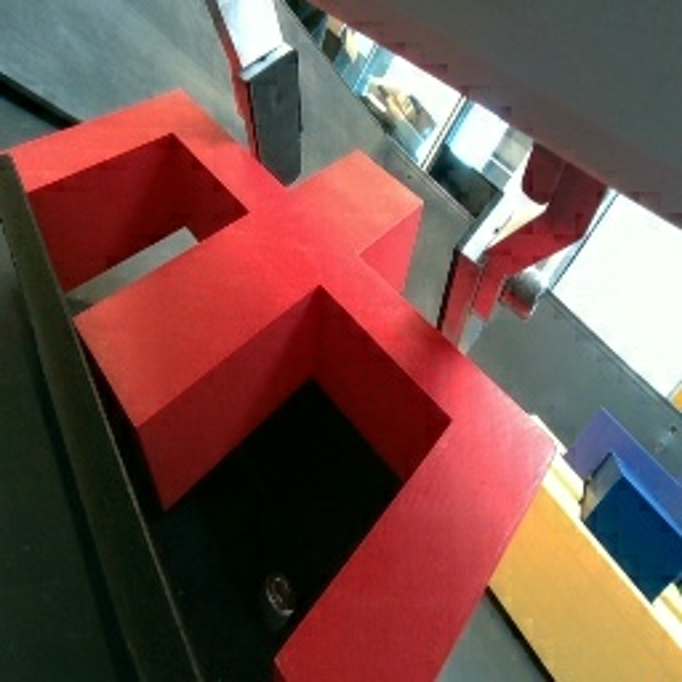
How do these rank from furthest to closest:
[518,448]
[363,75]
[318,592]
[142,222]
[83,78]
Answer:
[363,75] > [83,78] > [142,222] > [318,592] > [518,448]

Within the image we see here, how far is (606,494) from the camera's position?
0.208 meters

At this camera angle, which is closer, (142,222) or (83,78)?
(142,222)

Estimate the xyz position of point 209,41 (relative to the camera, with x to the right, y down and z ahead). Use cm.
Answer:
(-10.2, -18.4, 33.8)

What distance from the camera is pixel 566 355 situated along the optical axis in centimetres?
48.9

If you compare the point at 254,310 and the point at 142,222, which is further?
the point at 142,222

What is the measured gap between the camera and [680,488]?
0.296 meters

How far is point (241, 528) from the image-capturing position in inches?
4.81

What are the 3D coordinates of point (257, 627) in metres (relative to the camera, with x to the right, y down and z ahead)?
(-0.019, 0.055, 0.105)

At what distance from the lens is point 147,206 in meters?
0.148

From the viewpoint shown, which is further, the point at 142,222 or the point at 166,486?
the point at 142,222

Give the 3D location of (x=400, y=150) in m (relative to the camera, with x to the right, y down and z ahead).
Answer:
(0.103, -0.218, 0.634)

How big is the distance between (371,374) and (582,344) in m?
0.469

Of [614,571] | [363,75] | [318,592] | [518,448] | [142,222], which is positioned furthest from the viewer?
[363,75]

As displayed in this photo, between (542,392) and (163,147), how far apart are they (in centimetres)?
47.5

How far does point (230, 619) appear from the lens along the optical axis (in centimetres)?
10.1

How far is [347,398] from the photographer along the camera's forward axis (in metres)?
0.120

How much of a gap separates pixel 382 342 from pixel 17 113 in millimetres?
230

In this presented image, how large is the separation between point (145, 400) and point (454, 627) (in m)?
0.069

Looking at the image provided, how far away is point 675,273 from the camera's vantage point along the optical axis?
0.521 meters

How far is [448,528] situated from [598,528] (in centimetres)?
17.6

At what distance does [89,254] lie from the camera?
13.9 centimetres

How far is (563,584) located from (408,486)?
165 mm
